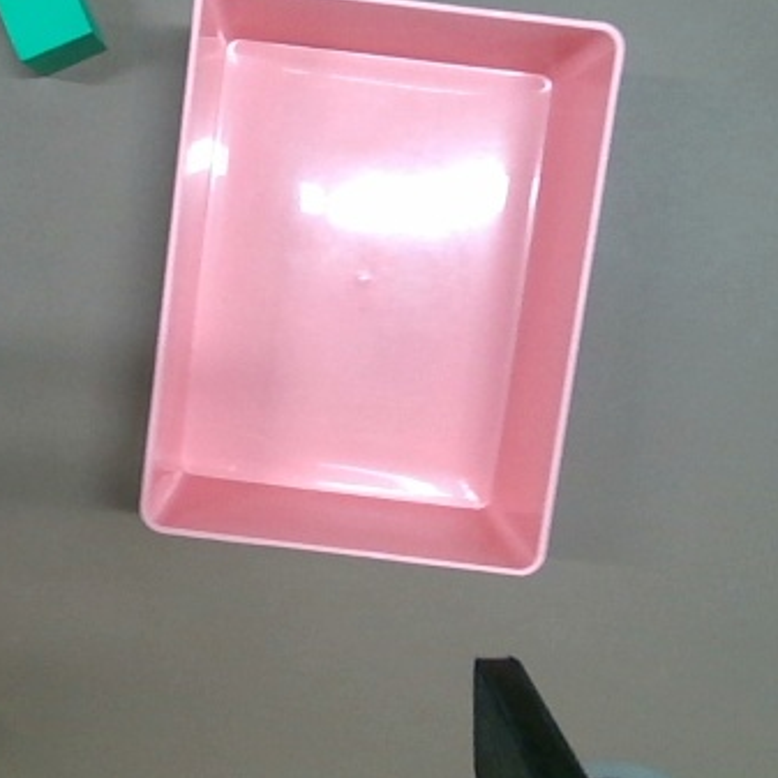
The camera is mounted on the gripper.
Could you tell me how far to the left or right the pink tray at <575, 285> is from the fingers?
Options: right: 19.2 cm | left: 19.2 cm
right: 19.2 cm
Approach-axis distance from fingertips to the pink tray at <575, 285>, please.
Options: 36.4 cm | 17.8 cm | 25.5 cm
36.4 cm
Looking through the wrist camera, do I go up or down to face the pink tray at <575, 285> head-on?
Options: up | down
up
